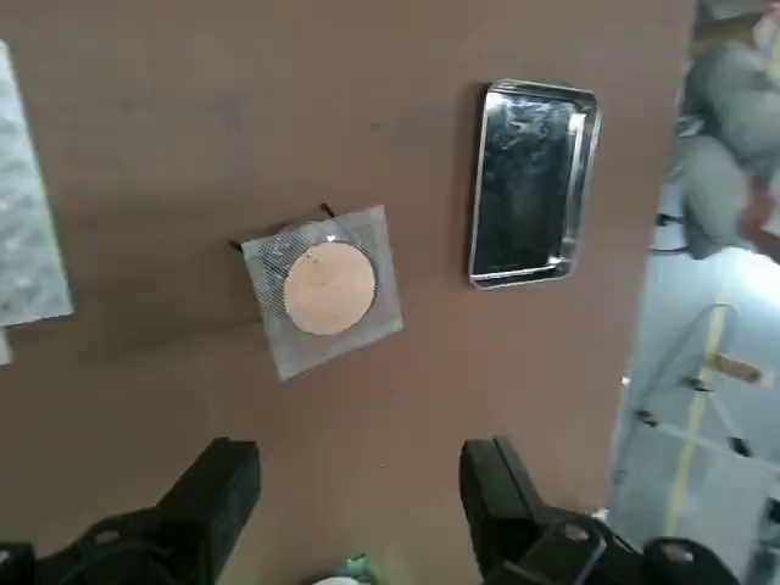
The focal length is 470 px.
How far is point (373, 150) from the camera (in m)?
0.523
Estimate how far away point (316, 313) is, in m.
0.404
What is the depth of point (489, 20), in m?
0.546
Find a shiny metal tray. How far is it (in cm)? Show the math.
Pixel: (540, 128)
Opposite edges: (524, 281), (545, 84)
Size in pixels = sqrt((545 - 524)^2 + (281 - 84)^2) = 198 px
Physical size: about 26.5 cm
Distance = focal length * physical size / size in pixels = 470 * 26.5 / 198 = 62.9 cm
